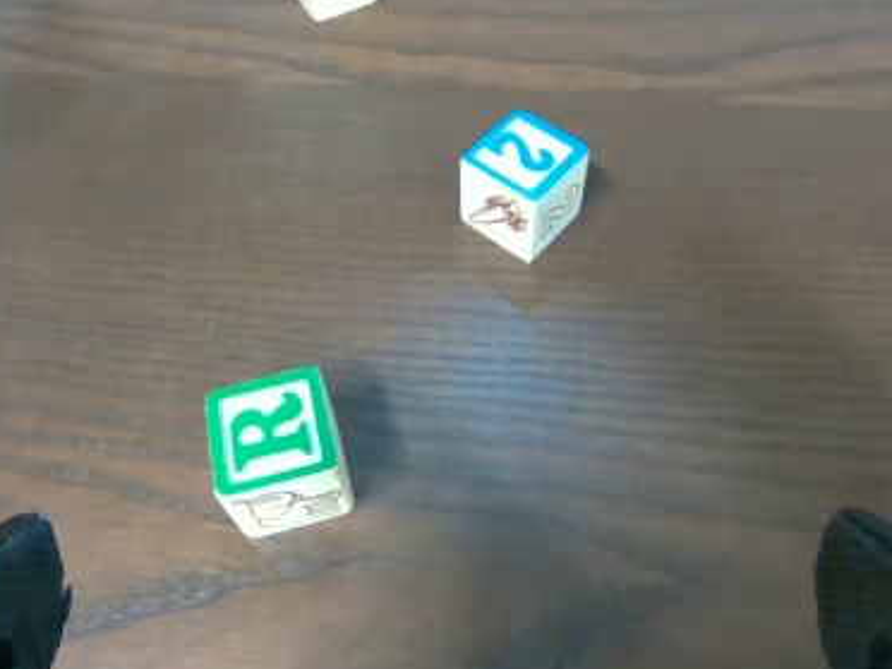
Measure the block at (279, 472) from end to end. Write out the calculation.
Real size ≈ 3.9 cm
Edge pixels: (255, 379), (293, 526)
Size in pixels = √((293 − 255)² + (526 − 379)²) = 152 px
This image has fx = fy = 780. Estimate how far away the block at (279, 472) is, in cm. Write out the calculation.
Distance = focal length × real size ÷ size in pixels = 780 × 3.9 ÷ 152 = 20.0 cm
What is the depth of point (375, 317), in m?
0.244
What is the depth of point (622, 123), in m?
0.289
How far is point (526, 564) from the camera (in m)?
0.199
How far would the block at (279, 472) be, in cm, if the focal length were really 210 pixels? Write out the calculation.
Distance = focal length × real size ÷ size in pixels = 210 × 3.9 ÷ 152 = 5.4 cm
